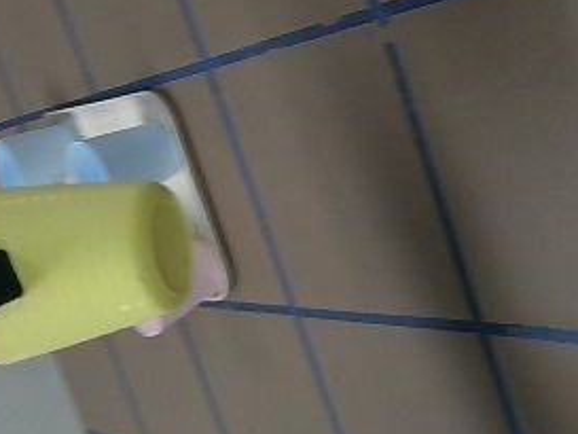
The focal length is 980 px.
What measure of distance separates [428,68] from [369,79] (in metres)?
0.06

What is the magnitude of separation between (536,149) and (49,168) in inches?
25.47

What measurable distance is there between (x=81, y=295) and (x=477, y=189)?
32.0 cm

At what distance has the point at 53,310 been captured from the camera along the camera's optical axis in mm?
426

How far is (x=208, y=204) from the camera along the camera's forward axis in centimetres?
95.5

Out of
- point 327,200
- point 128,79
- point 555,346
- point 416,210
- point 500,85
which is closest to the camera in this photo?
point 500,85

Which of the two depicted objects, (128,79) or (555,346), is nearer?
(555,346)

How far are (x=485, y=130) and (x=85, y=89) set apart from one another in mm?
566

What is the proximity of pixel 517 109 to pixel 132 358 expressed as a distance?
804 millimetres

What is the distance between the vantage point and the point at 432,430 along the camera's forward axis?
2.675 ft

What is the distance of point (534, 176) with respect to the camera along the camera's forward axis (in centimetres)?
61.1

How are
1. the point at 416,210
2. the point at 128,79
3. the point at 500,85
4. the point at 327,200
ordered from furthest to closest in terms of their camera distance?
the point at 128,79
the point at 327,200
the point at 416,210
the point at 500,85

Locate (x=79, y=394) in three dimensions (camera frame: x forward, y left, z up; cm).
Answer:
(152.3, 31.3, -26.5)

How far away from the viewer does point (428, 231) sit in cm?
71.6

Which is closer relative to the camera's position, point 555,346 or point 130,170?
point 555,346

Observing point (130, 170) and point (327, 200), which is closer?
point (327, 200)

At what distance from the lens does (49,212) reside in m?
0.43

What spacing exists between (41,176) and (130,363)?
0.32 metres

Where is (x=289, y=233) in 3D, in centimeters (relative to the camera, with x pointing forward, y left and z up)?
(86.8, 0.0, -1.5)

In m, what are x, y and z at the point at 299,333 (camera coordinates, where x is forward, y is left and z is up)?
(0.924, -0.010, -0.108)

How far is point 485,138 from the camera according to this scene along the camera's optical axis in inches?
24.84

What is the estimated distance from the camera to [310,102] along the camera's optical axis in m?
0.77

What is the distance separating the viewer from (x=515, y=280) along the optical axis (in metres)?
0.67
